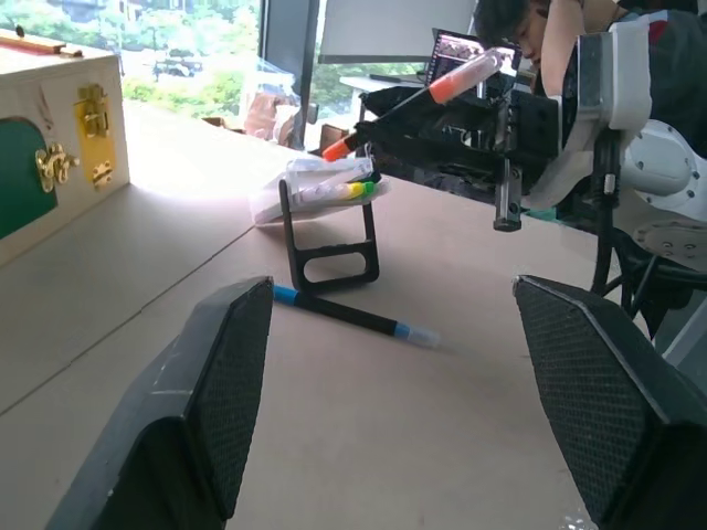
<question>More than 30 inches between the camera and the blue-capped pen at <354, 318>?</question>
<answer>No.</answer>
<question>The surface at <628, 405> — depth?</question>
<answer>2.4 inches.</answer>
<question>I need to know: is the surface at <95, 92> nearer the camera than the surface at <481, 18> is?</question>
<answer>Yes.</answer>
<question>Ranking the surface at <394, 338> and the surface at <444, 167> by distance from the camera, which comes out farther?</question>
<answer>The surface at <394, 338>.</answer>
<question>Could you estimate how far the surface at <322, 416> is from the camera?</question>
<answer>10.3 inches.</answer>
